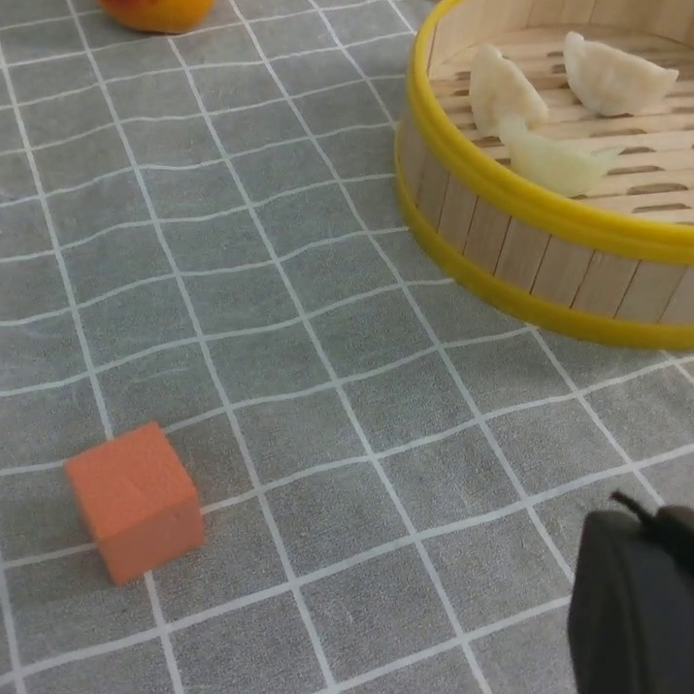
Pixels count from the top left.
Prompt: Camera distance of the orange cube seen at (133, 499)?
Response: Around 11.8 in

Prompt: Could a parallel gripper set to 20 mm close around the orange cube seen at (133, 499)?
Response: No

